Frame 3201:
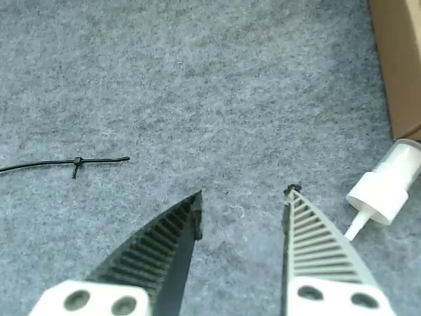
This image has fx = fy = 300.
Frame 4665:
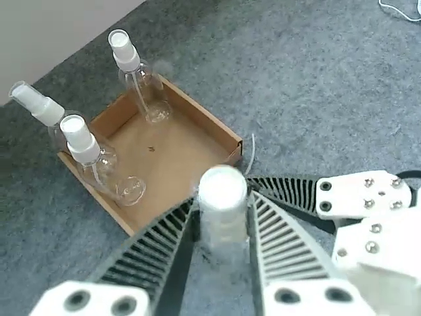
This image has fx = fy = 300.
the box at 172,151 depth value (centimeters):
36
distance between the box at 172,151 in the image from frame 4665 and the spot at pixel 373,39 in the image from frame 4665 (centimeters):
30
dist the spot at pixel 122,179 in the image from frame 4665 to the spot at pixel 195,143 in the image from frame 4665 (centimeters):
10
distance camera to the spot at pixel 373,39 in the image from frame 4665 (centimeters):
39
